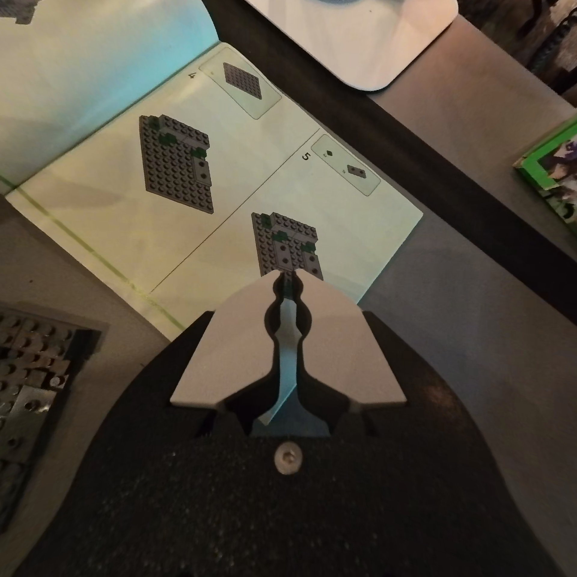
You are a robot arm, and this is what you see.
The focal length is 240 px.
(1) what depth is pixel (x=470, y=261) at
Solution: 17.9 centimetres.
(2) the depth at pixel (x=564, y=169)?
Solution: 17.6 centimetres.
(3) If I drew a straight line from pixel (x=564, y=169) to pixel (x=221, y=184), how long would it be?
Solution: 24.6 centimetres.
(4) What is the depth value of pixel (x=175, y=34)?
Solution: 16.2 centimetres.
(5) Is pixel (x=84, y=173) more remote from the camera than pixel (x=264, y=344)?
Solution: Yes.
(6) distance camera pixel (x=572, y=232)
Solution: 19.7 centimetres.
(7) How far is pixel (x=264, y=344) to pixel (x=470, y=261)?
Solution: 17.7 centimetres.
